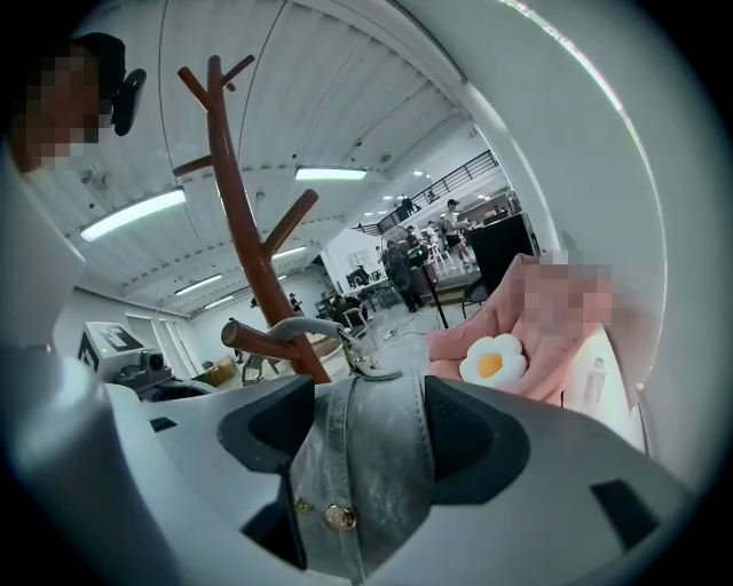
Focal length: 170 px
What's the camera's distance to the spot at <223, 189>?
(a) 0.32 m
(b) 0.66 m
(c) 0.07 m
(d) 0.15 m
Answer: (d) 0.15 m
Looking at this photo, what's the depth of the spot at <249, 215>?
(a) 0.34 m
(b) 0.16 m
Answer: (b) 0.16 m
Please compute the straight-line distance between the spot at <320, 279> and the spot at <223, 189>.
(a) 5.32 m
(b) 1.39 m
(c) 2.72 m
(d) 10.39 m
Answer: (a) 5.32 m
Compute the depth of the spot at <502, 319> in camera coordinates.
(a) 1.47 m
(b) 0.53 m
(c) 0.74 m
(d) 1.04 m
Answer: (c) 0.74 m
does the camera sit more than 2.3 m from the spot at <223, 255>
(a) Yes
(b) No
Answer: (a) Yes
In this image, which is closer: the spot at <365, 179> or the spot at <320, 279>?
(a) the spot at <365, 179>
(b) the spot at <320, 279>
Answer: (a) the spot at <365, 179>
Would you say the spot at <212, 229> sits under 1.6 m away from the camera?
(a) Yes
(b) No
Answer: (b) No
